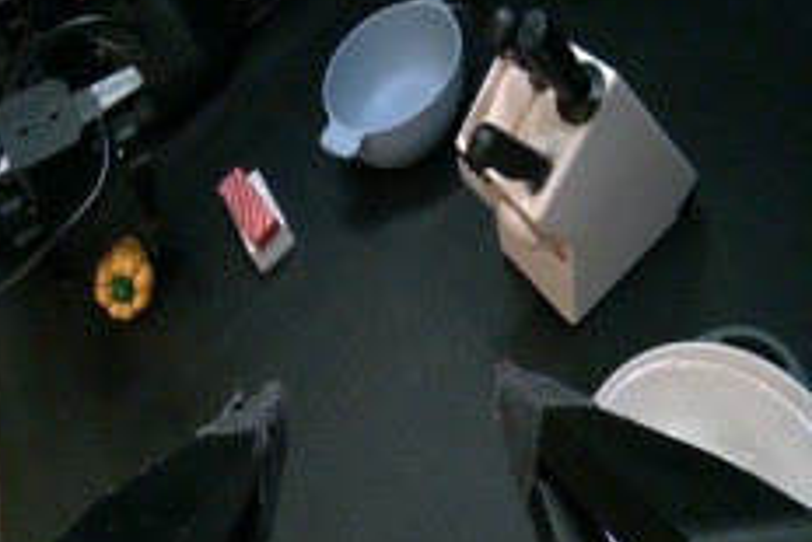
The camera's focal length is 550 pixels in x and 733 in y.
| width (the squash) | 1.9 inches |
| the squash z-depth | 19.3 inches |
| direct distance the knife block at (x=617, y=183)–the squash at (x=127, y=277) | 15.8 inches |
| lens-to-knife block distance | 12.0 inches |
